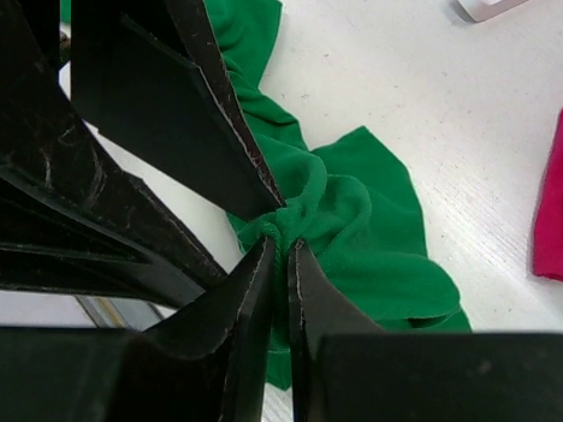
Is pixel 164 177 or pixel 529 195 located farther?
pixel 164 177

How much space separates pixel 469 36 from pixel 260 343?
1.359ft

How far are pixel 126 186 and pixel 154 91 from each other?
0.139 ft

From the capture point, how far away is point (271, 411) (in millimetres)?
102

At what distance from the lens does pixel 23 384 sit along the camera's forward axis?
0.033 meters

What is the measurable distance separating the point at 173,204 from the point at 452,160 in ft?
0.751

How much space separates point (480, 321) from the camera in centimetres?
33.5

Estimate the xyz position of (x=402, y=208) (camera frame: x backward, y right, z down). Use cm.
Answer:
(-33.9, 8.8, -0.2)

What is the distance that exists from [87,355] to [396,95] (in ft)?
1.292

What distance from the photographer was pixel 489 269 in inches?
13.60

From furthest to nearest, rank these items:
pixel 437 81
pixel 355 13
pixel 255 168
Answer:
1. pixel 355 13
2. pixel 437 81
3. pixel 255 168

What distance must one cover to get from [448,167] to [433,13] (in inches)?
5.95

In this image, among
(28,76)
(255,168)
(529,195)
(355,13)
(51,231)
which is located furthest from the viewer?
(355,13)

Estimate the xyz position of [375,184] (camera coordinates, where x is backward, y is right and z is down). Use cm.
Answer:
(-35.1, 7.1, -2.0)

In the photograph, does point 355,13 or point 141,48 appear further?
point 355,13

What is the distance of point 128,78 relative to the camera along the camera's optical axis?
13.1 centimetres

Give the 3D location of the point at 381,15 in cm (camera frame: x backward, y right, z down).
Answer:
(-42.1, 9.2, -17.9)

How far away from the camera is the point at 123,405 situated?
3.2 cm

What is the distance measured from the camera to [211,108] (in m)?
0.129

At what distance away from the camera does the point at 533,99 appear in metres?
0.381

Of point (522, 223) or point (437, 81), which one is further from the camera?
point (437, 81)

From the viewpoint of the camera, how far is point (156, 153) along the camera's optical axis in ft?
0.505
